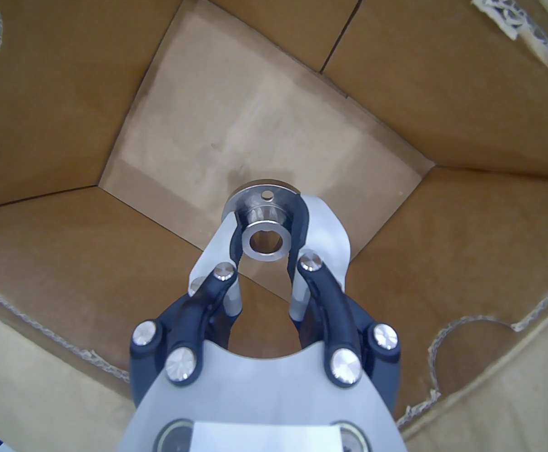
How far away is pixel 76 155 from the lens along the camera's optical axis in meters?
0.18

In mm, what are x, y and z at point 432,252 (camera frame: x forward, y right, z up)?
(166, 123, -21)

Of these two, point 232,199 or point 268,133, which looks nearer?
point 232,199

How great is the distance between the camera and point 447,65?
0.09m

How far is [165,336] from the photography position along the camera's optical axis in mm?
75

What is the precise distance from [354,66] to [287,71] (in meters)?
0.07

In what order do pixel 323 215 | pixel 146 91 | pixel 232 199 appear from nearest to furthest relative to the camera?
pixel 323 215
pixel 232 199
pixel 146 91

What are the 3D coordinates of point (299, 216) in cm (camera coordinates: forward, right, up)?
(10.2, 1.1, 0.4)

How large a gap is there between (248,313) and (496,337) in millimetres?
185

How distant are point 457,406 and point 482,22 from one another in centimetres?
17.3

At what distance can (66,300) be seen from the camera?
0.13 m

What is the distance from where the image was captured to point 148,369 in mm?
65

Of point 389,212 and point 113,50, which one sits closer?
point 113,50

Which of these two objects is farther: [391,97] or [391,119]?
[391,119]

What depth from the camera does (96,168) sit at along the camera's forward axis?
0.21 meters

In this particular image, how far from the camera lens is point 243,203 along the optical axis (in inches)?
4.64

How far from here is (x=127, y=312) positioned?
149mm

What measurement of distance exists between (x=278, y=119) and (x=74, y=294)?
212mm

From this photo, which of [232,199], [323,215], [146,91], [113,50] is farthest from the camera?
[146,91]

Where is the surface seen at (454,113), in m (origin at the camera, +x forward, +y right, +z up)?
(0.117, 0.106, 0.066)

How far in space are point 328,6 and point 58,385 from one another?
248mm

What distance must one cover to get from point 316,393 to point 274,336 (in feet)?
0.56

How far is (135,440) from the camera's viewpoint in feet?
0.15
